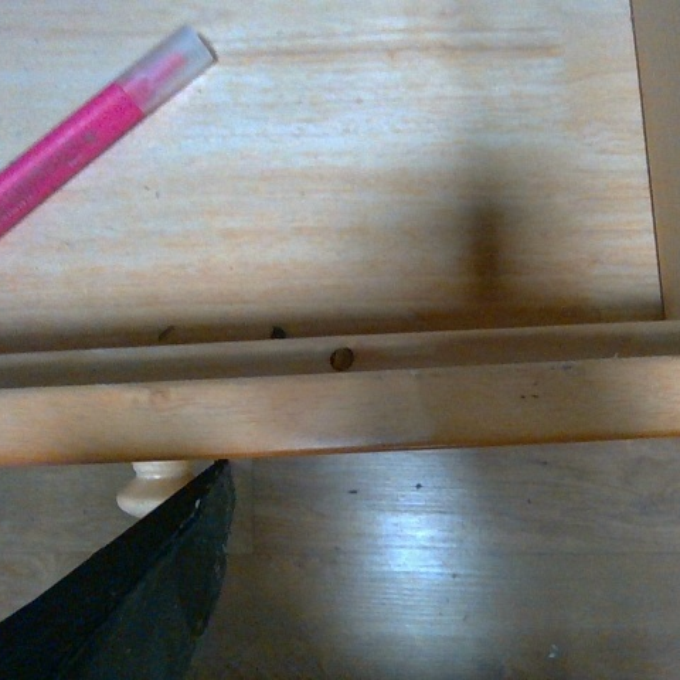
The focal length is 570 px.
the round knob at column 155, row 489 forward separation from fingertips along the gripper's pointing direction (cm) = 4.3
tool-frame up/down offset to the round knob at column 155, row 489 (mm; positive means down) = 47
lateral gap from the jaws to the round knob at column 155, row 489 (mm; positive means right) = -81
